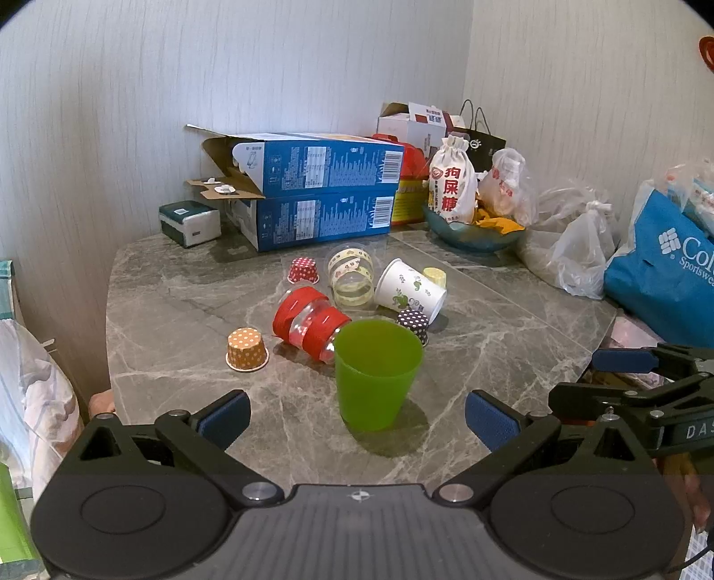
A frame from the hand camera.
In this image, the depth of the spot at pixel x=90, y=241 is roughly 55.2 centimeters.
From the viewpoint of this photo, the spot at pixel x=80, y=381 is 66.2 centimeters away.
Looking through the camera, the spot at pixel x=585, y=368 is about 39.4 centimeters away.
The z-distance from the camera to the spot at pixel x=172, y=393 is 29.8 centimeters.
The range from the camera to the spot at pixel x=268, y=216 is 55.3 centimeters.
The distance between the lens and the spot at pixel x=317, y=325 is 33.5 centimeters.
